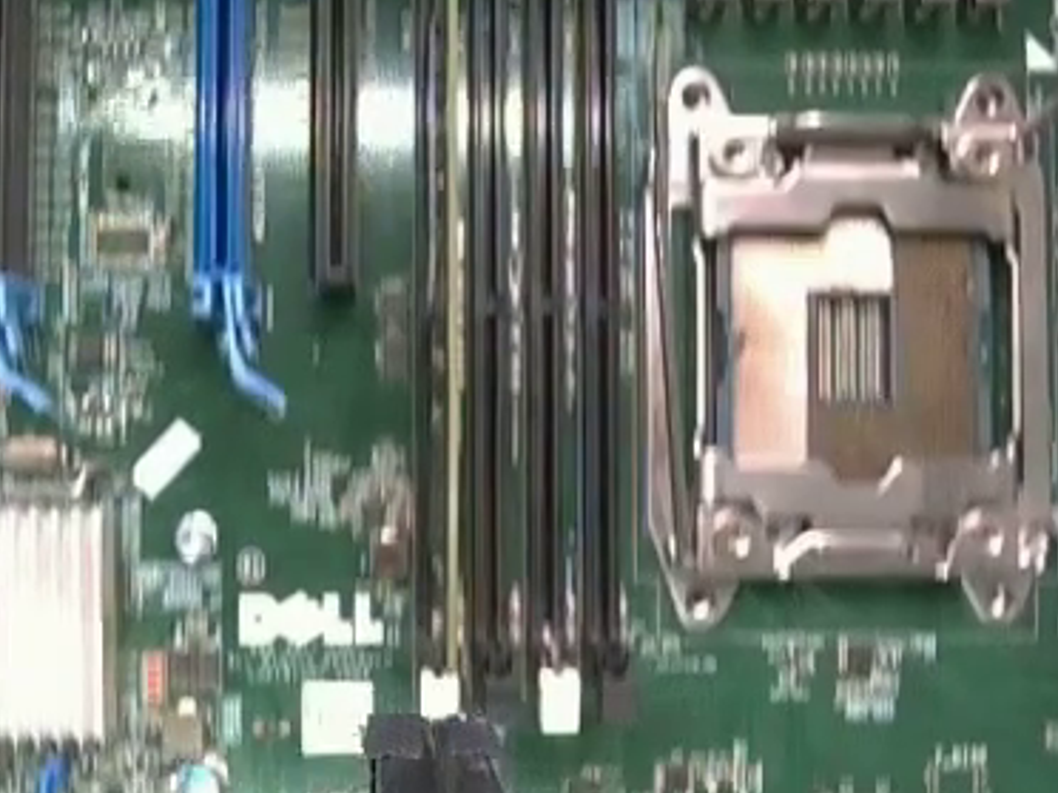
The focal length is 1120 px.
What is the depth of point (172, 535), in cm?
20.7
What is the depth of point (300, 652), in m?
0.206
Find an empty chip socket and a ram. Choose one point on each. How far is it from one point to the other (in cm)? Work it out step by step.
Empty chip socket: at (851, 353), depth ≈ 20.6 cm
Ram: at (453, 282), depth ≈ 20.6 cm
Offset in the image plane ≈ 7.5 cm
Depth offset = 20.6 − 20.6 = 0.0 cm
Total distance = √(offset in the image plane² + depth offset²) = √(7.5² + 0.0²) = 7.5 cm
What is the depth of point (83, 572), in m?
0.198
